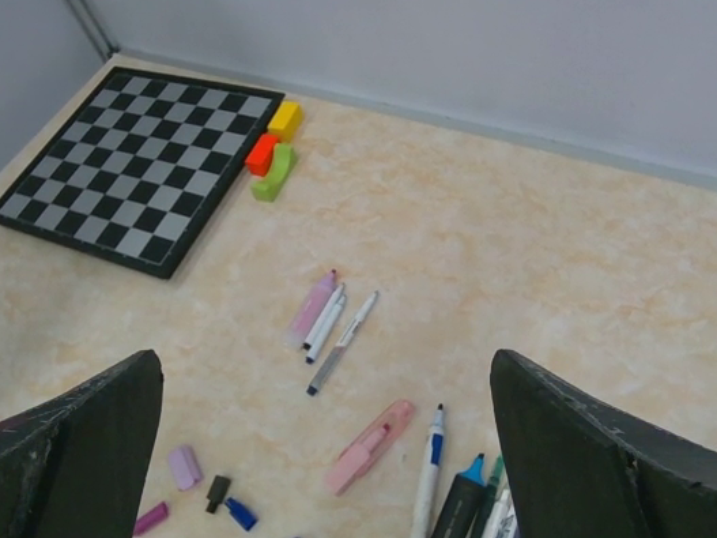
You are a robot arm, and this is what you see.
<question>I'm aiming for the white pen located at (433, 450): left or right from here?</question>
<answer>Right.</answer>
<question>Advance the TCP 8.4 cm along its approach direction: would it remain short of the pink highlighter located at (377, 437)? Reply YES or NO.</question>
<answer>YES.</answer>
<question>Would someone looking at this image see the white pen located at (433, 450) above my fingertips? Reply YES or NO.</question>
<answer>NO.</answer>
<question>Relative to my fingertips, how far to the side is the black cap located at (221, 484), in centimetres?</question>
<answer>Left 11 cm.</answer>
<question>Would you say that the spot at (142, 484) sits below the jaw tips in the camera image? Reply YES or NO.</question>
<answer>YES.</answer>
